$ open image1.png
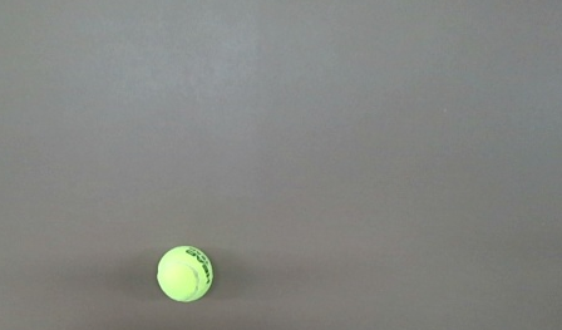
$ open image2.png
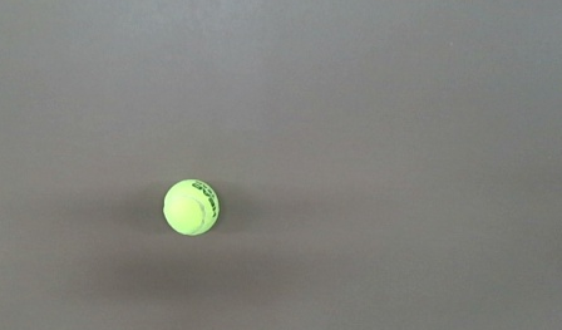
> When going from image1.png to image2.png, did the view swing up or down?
Down
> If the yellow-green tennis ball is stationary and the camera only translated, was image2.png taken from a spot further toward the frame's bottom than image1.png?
Yes
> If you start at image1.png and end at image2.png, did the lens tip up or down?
Down
